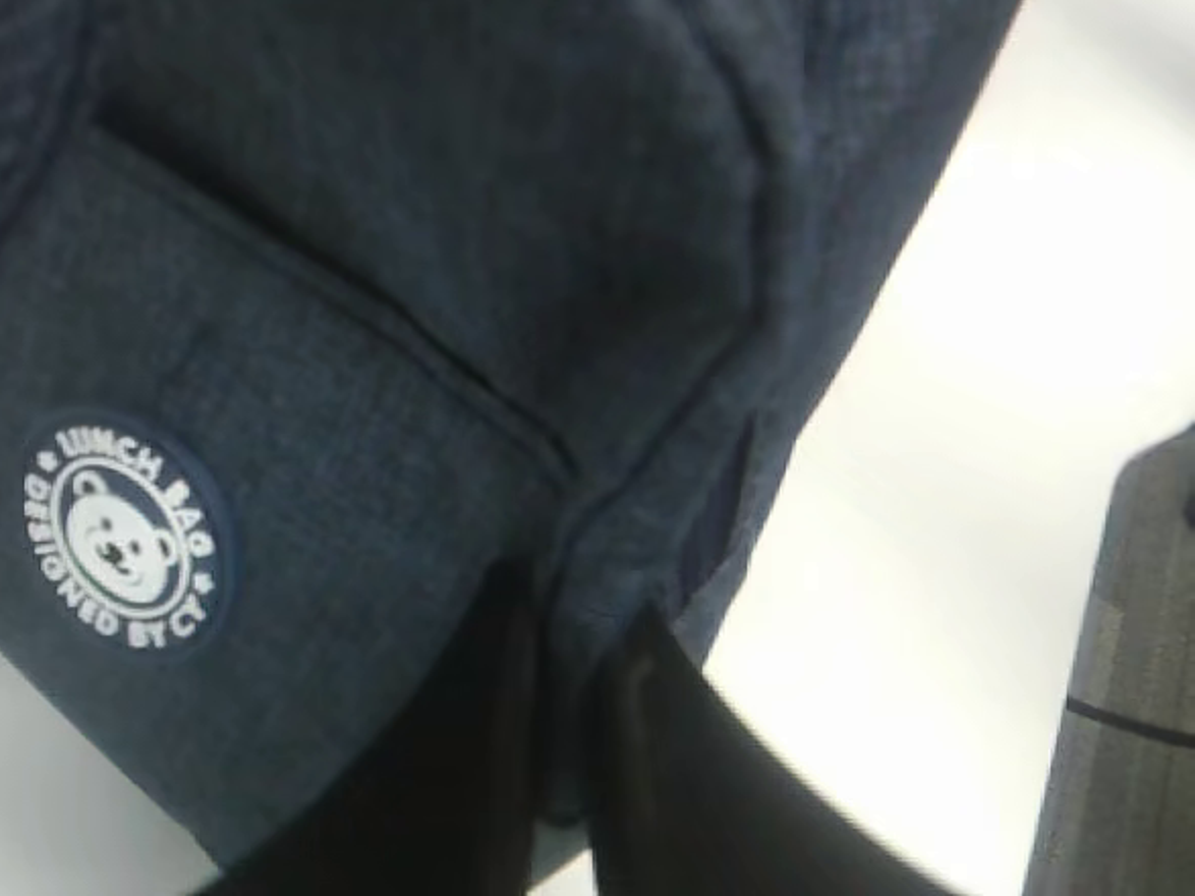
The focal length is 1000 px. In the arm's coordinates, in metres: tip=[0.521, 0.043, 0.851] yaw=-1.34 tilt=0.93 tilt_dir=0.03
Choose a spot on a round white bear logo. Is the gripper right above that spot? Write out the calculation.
Round white bear logo: pixel (127, 540)
Going straight down, the gripper lands at: (420, 782)
Offset right in the picture ≈ -0.053 m
Offset up in the picture ≈ 0.014 m
Picture right, in the arm's axes = (cos(yaw), sin(yaw)) = (cos(-1.34), sin(-1.34)) = (0.229, -0.973)
Picture up, in the arm's axes = (-sin(yaw), cos(yaw)) = (0.973, 0.229)
Move = offset right × picture right + offset up × picture up = -0.053 × (0.229, -0.973) + 0.014 × (0.973, 0.229) = (0.001, 0.055) m
Goal = tip + move = (0.521, 0.043) + (0.001, 0.055) = (0.522, 0.098) m
Length of the move = √(0.001² + 0.055²) = 0.055 m
Lined up (within 0.02 m)? 0.055 ≥ 0.02, so no
